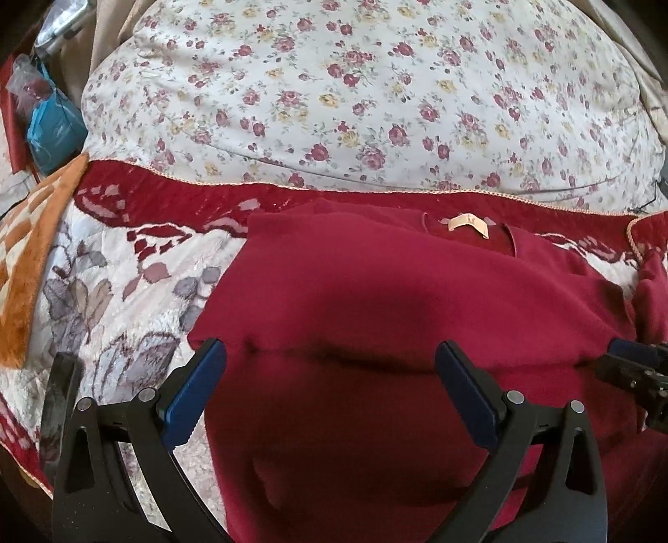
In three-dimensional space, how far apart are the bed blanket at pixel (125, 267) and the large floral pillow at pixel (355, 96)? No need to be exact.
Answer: The direct distance between the bed blanket at pixel (125, 267) and the large floral pillow at pixel (355, 96) works out to 0.38 m.
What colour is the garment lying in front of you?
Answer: Dark red
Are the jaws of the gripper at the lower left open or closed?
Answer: Open
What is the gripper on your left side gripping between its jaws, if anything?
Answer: Nothing, its jaws are apart
